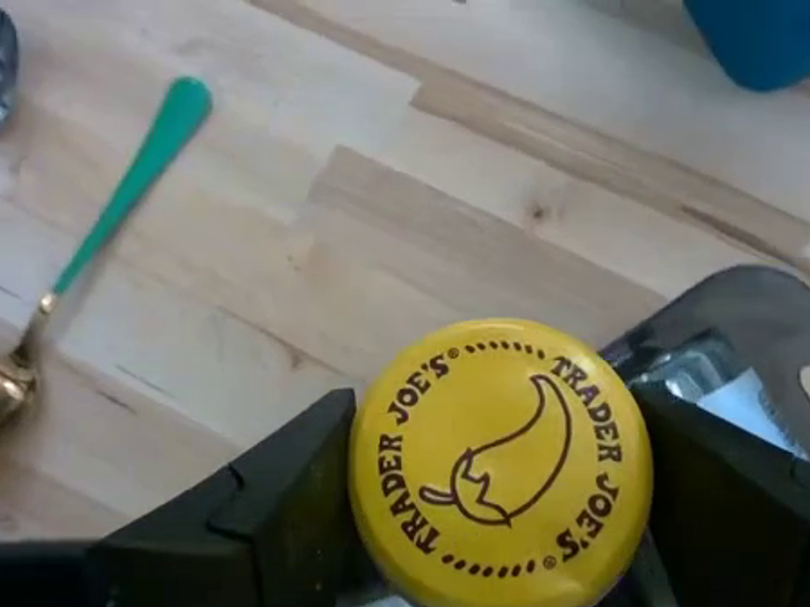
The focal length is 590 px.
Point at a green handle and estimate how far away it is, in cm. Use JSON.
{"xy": [186, 107], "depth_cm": 25.8}
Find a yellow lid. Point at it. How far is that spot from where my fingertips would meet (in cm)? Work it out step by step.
Where the fingertips would meet: at (506, 421), depth ≈ 10.9 cm
Yellow lid: at (501, 489), depth ≈ 8.9 cm
Forward = object depth − fingertip depth = 8.9 − 10.9 = -2.0 cm
Right of the fingertips ≈ -0.3 cm
Down from the fingertips ≈ 0.7 cm
Distance = √(forward² + right² + down²) = √((-2.0)² + (-0.3)² + 0.7²) = 2.1 cm
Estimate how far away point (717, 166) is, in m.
0.259
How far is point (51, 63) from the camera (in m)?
0.262
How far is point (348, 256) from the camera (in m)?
0.250
